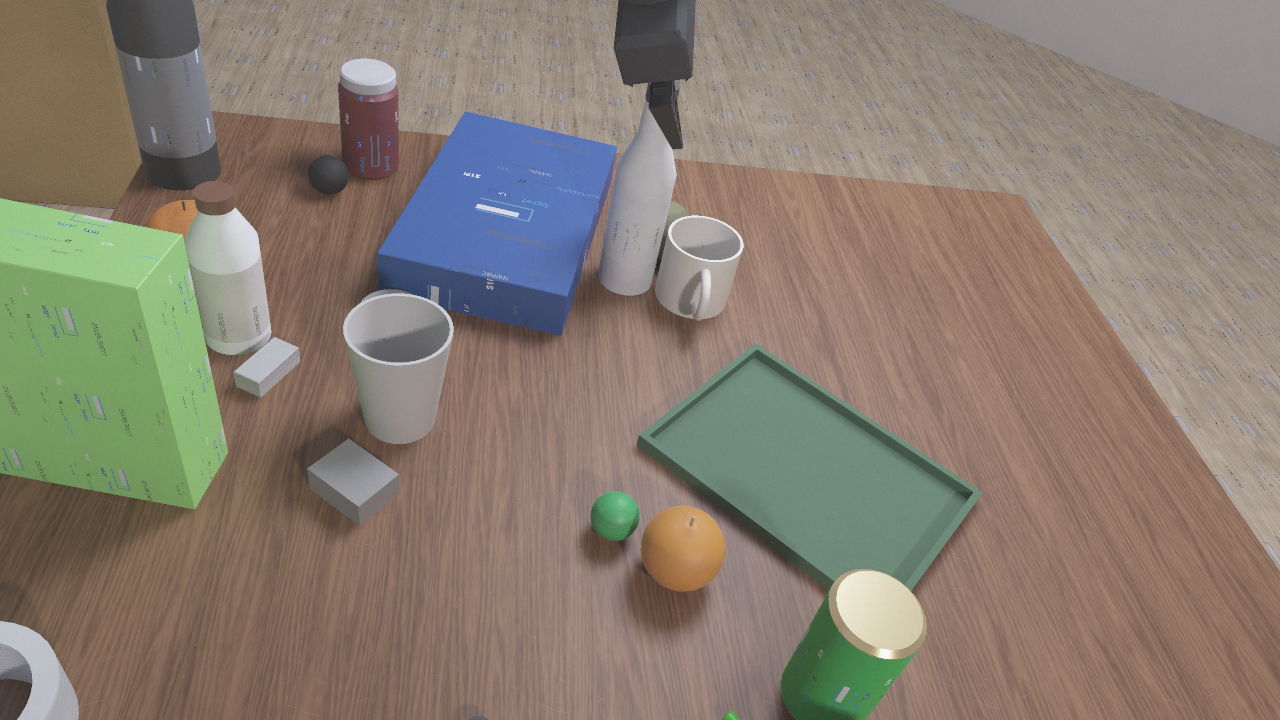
Input: For this image, is the box at 501,223 less than 0.51 m away from the camera? (Y/N)
Output: N
Input: distance camera the can at 853,648
(Unit: m) Number only.
Output: 0.576
Input: So how far away from us is the jar at 369,118 in this picture in m? Number only.
Output: 0.989
Input: whats closer to the camera point 90,620 or the tray at 810,472
Output: point 90,620
